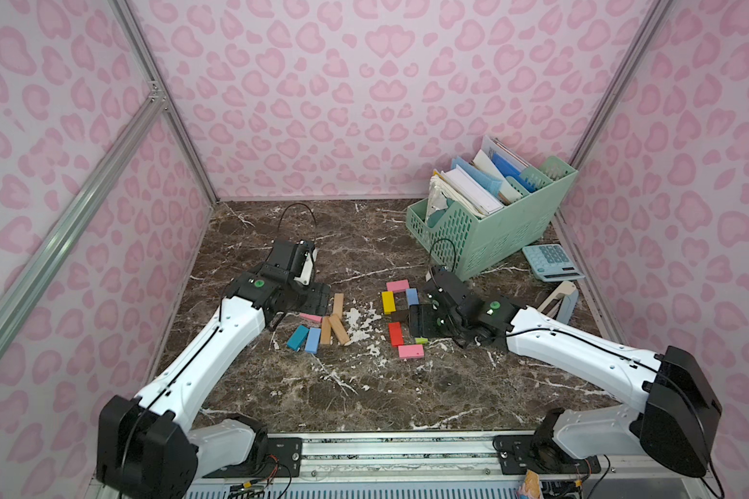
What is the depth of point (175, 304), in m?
1.04
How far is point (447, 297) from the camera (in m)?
0.62
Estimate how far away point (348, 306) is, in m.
0.98
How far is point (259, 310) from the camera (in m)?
0.54
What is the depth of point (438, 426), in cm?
79.0
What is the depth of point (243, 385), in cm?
85.2
